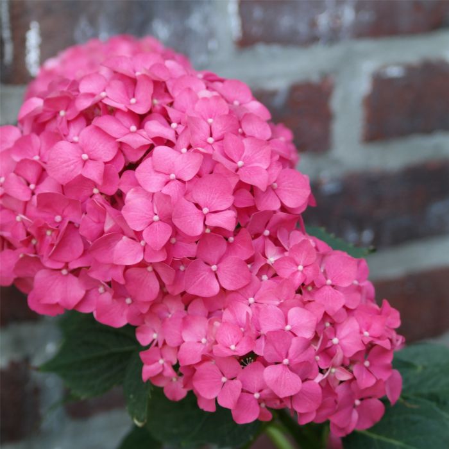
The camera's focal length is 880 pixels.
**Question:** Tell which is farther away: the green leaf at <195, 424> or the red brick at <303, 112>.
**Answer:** The red brick

